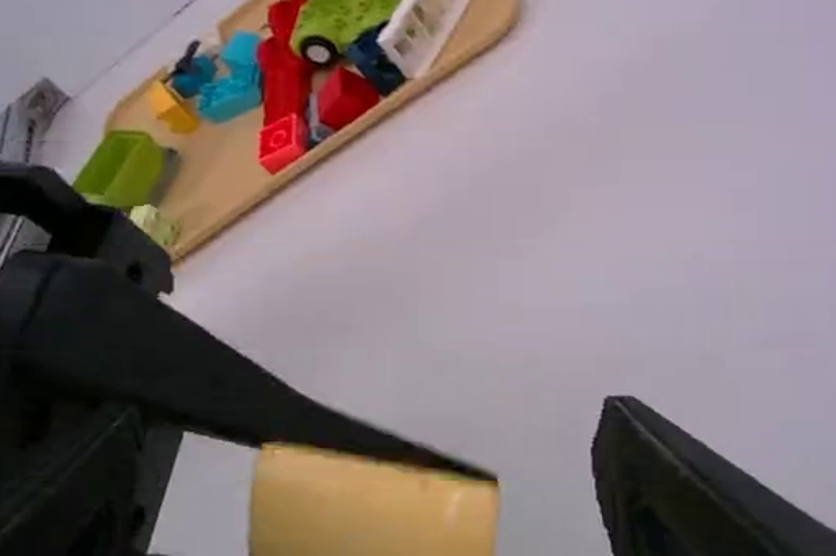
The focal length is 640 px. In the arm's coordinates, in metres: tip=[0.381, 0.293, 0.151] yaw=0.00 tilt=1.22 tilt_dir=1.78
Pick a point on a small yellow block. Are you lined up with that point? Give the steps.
Small yellow block: pixel (375, 520)
Where the gripper would land, going straight down: (408, 458)
Gap right in the image ~ 0.002 m
Gap up in the image ~ -0.013 m
Image right, in the arm's axes = (cos(yaw), sin(yaw)) = (cos(0.00), sin(0.00)) = (1.000, 0.000)
Image up, in the arm's axes = (-sin(yaw), cos(yaw)) = (0.000, 1.000)
Move = gap right * image right + gap up * image up = 0.002 * (1.000, 0.000) + (-0.013) * (0.000, 1.000) = (0.002, -0.013) m
Target = tip + move = (0.381, 0.293) + (0.002, -0.013) = (0.383, 0.280) m
Distance to move = sqrt(0.002**2 + (-0.013)**2) = 0.013 m
Lined up (within 0.02 m)? 0.013 < 0.02, so yes
